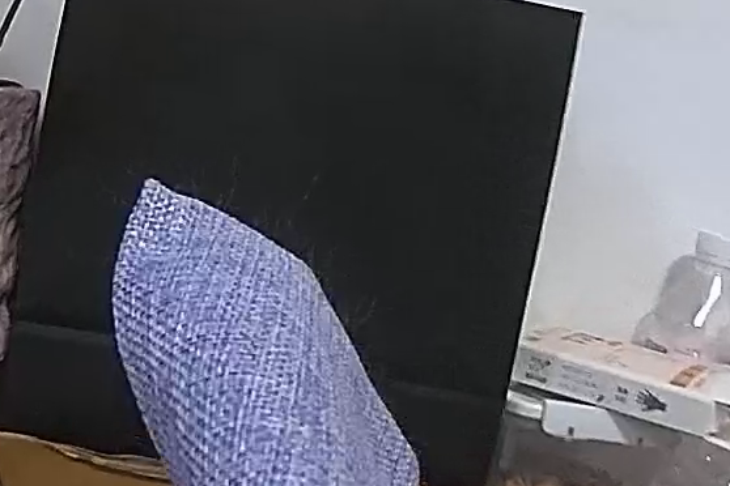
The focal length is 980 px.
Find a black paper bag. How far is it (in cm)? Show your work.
Position in the image: (377, 122)
Edge pixels: (34, 171), (531, 266)
Size in the image = sqrt((531 - 34)^2 + (266 - 171)^2) = 506 px
Real size: about 24.9 cm
Distance = focal length * real size / size in the image = 980 * 24.9 / 506 = 48.2 cm
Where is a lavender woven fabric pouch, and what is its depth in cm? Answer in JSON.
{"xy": [291, 464], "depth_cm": 13.4}
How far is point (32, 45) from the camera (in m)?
0.54
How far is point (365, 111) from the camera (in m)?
0.46
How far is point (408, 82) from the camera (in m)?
0.45
